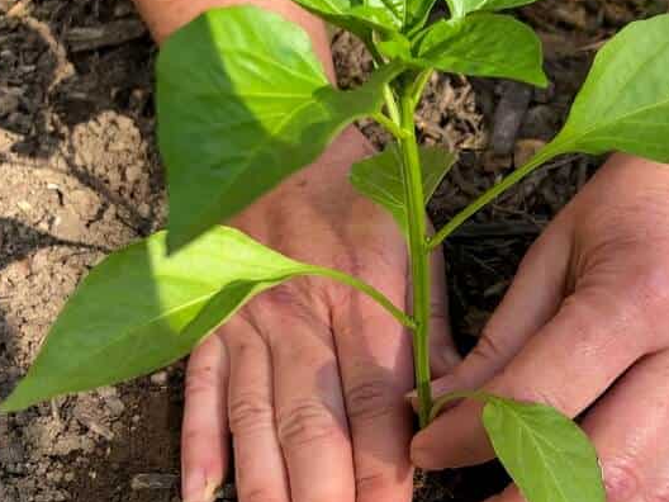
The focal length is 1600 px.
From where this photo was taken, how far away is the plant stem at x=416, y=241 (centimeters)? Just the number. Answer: 51.5
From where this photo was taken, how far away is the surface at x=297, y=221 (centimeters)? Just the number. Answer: 65.6
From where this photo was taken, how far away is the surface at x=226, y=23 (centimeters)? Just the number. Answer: 42.3
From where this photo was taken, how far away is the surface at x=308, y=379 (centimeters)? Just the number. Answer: 61.8
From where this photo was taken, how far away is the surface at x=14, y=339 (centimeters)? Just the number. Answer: 65.9
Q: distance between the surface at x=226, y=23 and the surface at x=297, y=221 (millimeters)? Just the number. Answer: 238
